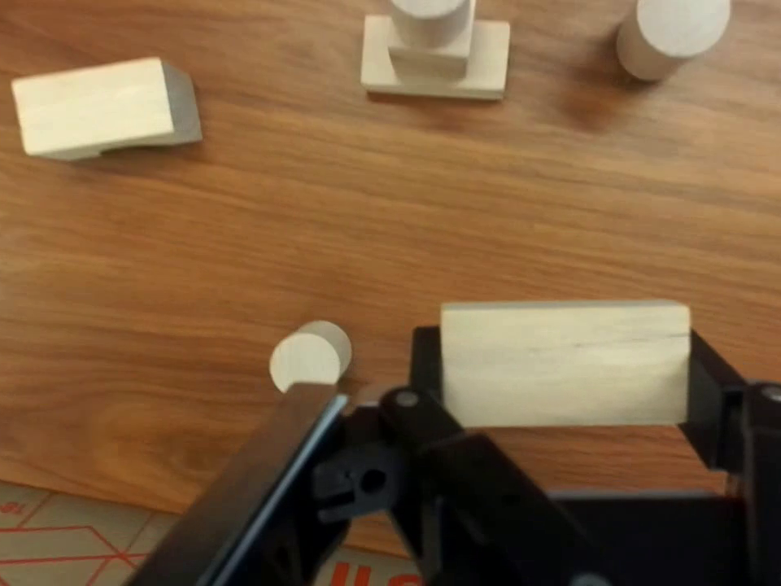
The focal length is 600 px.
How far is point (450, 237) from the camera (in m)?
0.28
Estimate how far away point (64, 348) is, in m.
0.29
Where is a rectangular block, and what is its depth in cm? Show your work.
Location: (566, 364)
Opposite edges: (565, 302), (566, 426)
Apparent size = √((566 − 565)² + (426 − 302)²) = 124 px
True size ≈ 3.1 cm
Distance from the camera = focal length × true size / apparent size = 600 × 3.1 / 124 = 15.0 cm
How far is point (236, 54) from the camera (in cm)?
26.7
